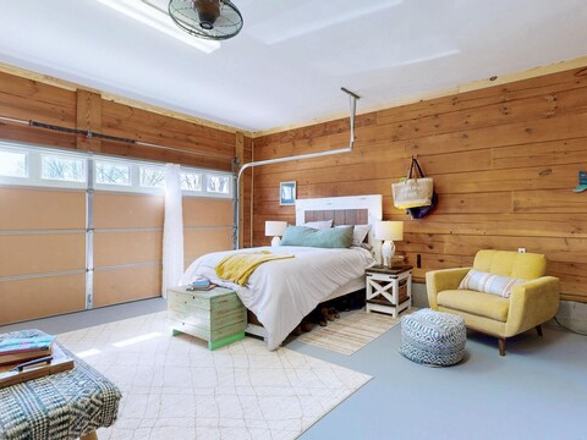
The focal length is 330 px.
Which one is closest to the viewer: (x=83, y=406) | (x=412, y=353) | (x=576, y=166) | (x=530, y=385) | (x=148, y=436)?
(x=83, y=406)

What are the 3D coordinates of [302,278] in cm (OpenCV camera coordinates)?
(10, 57, 324)

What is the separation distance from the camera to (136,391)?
2.30 metres

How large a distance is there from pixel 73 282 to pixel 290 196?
323 centimetres

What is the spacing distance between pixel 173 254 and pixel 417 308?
348 centimetres

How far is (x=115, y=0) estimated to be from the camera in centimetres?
254

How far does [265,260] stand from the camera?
10.5 feet

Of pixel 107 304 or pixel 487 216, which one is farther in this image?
pixel 107 304

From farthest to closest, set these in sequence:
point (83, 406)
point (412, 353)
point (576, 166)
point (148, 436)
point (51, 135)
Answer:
1. point (51, 135)
2. point (576, 166)
3. point (412, 353)
4. point (148, 436)
5. point (83, 406)

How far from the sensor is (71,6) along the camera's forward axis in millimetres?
2609

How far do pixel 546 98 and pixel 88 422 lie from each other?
4.54 m

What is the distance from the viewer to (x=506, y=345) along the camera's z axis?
2.90 metres

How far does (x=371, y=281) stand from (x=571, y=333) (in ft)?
6.70

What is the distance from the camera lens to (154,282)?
494cm

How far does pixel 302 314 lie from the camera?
317 cm

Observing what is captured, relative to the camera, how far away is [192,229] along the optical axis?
5.39 meters

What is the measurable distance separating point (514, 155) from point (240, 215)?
14.1 feet

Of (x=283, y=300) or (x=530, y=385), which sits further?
(x=283, y=300)

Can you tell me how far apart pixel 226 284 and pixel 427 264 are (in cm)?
255

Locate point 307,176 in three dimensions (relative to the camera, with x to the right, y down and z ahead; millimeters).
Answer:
(246, -715, 5464)

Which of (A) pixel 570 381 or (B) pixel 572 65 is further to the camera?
(B) pixel 572 65

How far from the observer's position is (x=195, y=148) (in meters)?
5.40

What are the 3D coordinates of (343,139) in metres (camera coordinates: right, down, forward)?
(0.77, -1.23, 5.04)
